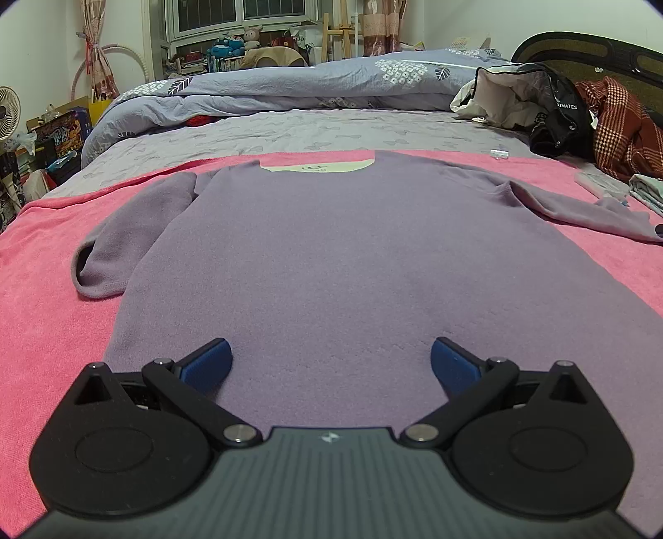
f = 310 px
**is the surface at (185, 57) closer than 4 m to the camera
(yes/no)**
yes

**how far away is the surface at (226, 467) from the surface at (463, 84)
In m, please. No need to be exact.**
Best guess: 1.21 m.

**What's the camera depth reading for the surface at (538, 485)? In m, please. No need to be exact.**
0.04 m from the camera.

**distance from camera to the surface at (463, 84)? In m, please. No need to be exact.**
That's 0.90 m.

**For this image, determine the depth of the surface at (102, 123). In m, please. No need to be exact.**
The depth is 0.72 m.

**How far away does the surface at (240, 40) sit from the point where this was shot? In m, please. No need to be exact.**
The depth is 2.22 m.

